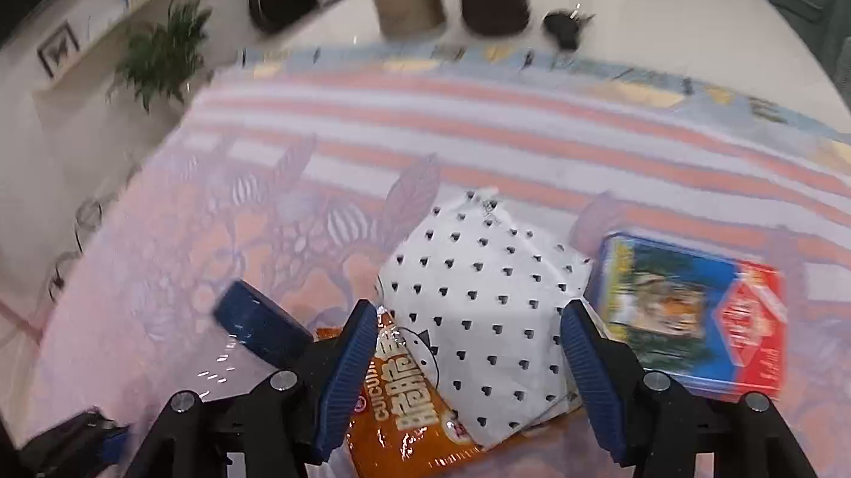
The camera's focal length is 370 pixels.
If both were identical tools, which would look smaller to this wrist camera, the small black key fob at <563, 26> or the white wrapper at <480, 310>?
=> the small black key fob
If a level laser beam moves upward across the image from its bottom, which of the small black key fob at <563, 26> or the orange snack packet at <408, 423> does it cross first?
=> the orange snack packet
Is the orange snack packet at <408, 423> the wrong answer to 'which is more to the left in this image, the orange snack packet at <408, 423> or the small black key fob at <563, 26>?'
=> no
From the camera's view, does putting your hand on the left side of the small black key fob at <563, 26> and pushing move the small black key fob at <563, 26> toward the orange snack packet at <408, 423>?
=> no
